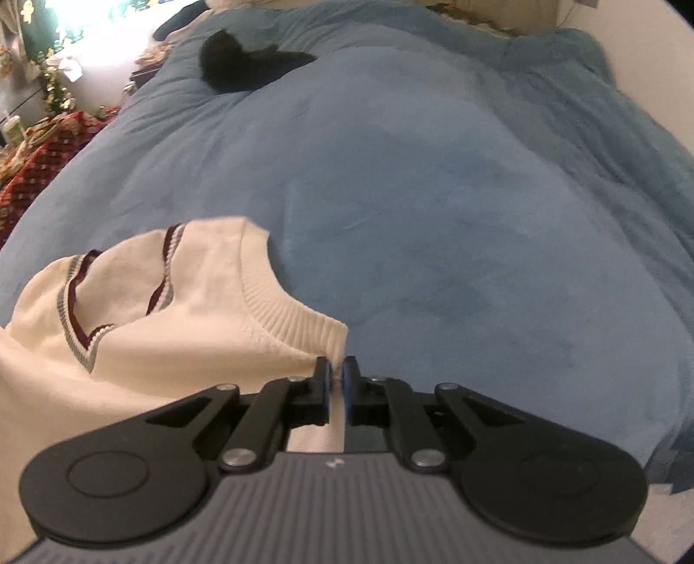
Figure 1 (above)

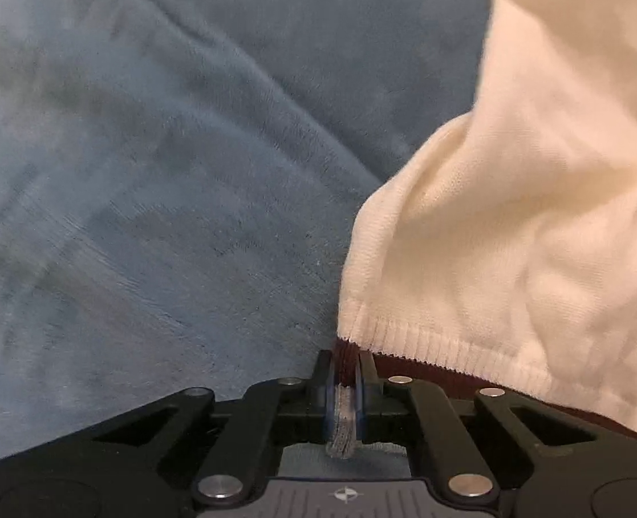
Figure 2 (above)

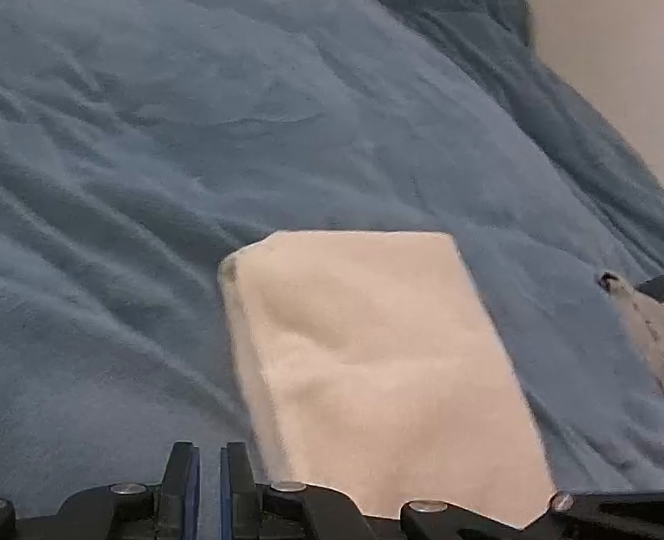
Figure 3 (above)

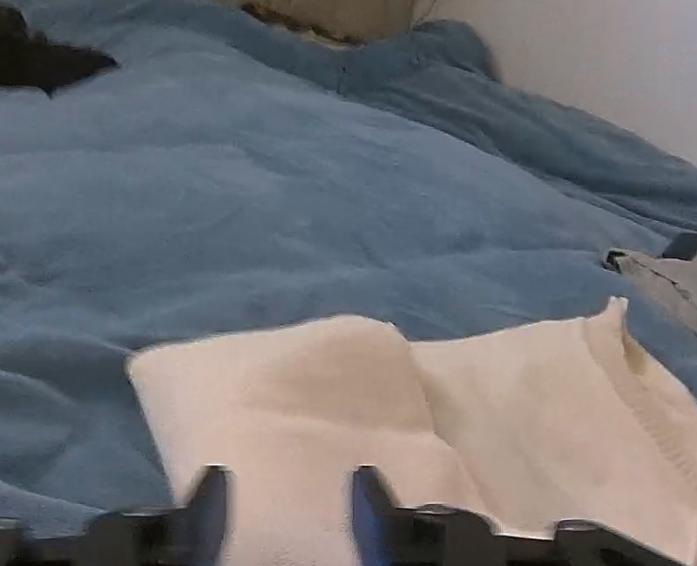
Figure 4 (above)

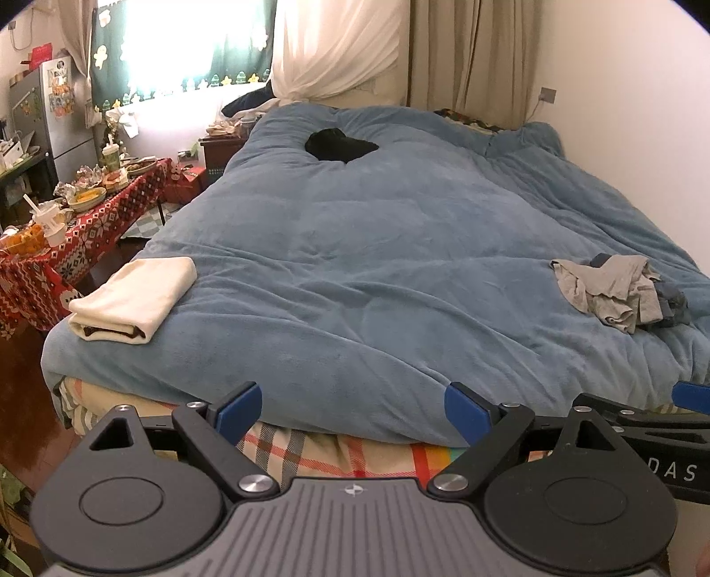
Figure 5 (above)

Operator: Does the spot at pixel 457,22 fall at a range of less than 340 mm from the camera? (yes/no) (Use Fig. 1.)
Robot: no
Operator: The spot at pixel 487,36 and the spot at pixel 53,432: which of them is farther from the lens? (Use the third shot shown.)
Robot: the spot at pixel 487,36
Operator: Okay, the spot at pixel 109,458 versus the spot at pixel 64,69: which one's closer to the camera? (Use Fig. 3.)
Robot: the spot at pixel 109,458
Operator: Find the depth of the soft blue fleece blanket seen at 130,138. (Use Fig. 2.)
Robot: 164 mm
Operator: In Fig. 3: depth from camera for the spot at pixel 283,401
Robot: 246 mm
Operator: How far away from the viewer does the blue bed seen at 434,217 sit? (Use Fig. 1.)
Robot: 239 mm
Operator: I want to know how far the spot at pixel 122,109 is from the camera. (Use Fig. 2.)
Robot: 164 mm
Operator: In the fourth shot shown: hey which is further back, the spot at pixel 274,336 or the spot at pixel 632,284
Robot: the spot at pixel 632,284
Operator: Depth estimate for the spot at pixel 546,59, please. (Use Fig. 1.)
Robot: 652 mm
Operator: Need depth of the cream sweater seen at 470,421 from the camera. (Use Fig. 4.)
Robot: 286 mm
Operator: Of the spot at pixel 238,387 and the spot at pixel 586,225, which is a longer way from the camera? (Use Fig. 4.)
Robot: the spot at pixel 586,225
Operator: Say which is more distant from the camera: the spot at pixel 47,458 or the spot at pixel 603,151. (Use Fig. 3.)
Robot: the spot at pixel 603,151
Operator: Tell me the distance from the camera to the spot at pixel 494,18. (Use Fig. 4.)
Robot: 1657 mm
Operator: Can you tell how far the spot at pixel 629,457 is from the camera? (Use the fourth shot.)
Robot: 283 mm
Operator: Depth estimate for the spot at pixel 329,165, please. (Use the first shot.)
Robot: 303 mm
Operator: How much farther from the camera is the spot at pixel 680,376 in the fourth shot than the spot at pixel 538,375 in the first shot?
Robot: 204 mm
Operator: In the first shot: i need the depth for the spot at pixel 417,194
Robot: 256 mm
